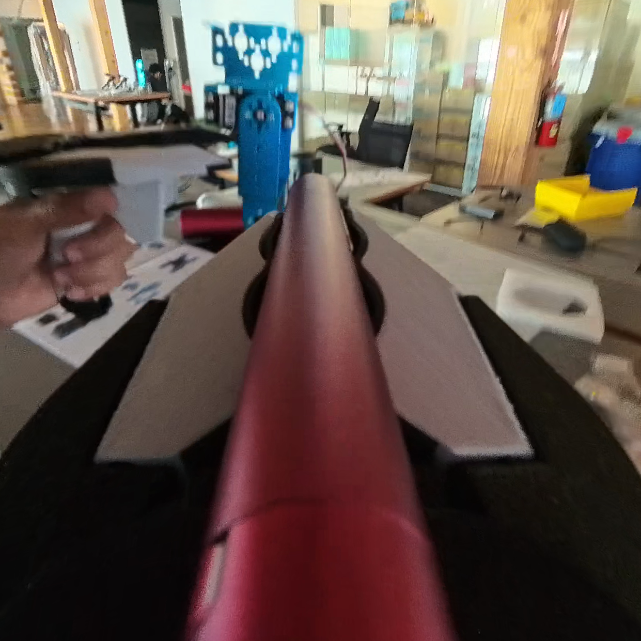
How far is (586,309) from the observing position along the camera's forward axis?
1.821 feet

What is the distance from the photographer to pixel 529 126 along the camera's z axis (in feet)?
7.568

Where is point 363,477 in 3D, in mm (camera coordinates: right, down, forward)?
(5, 17, 51)

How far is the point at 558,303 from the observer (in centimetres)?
57.8

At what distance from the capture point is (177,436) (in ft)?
0.228

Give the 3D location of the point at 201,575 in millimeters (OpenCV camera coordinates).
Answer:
(-13, 28, 52)

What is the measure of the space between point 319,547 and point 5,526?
44mm

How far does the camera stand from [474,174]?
4.234 meters

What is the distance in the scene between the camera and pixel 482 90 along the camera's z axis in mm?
3784

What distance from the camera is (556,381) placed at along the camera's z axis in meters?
0.077

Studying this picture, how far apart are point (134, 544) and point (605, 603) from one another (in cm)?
5.3

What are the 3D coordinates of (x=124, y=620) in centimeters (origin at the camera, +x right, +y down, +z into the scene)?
(-2.1, 3.0, 4.9)

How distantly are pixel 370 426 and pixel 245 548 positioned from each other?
0.067ft

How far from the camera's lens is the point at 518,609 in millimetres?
50

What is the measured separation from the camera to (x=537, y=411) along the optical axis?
0.072 metres
